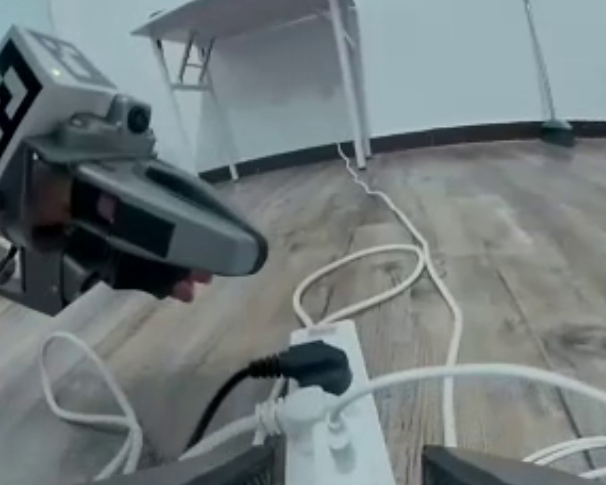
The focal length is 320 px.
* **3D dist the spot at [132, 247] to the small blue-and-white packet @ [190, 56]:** not in view
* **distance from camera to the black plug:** 18.5cm
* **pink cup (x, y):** no pink cup in view
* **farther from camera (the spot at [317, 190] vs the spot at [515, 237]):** the spot at [317, 190]
